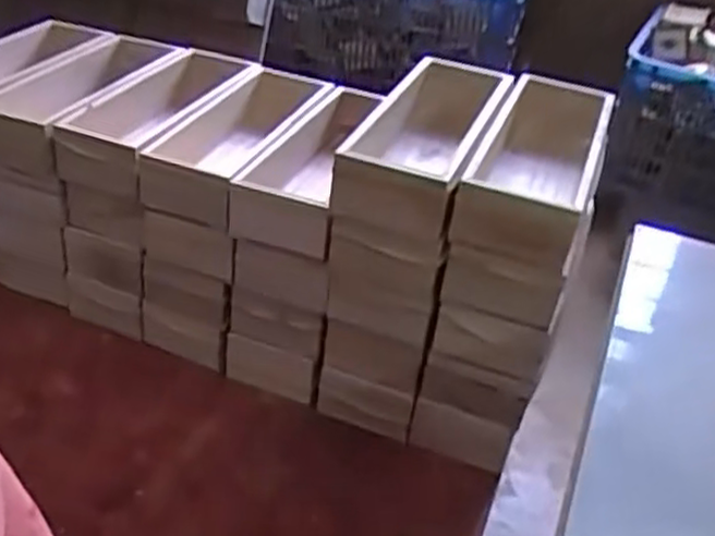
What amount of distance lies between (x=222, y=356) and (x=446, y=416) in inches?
10.18

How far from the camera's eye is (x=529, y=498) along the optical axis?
55.68 inches

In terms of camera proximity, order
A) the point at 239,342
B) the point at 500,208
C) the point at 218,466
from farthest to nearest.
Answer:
the point at 239,342 > the point at 218,466 > the point at 500,208

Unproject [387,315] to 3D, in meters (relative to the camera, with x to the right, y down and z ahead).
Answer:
(0.028, 0.045, 0.783)

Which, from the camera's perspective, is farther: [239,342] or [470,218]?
[239,342]

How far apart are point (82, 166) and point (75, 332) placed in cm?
22.3

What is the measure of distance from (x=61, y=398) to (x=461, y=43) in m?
1.305

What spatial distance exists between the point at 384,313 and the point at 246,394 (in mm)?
204

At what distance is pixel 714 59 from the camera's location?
172.2 centimetres

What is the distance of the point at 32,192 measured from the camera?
2.880 ft

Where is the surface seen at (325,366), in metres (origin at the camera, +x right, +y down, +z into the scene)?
(-0.033, 0.102, 0.852)

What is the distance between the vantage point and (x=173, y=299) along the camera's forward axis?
0.888 metres

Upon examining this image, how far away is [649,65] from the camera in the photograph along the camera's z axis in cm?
170.3

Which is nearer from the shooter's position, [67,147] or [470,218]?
[470,218]

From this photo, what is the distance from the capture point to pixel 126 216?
0.855 metres

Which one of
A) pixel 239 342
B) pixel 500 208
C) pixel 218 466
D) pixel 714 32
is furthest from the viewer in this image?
pixel 714 32

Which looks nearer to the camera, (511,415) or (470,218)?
(470,218)

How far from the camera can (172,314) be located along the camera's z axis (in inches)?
35.64

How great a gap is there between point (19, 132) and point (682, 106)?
132.4 cm

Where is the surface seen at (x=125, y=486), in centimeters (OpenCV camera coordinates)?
(-21.9, 20.7, 76.5)

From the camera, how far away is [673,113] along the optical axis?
5.544ft

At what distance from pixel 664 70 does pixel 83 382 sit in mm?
1330

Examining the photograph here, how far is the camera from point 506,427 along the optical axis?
807 millimetres
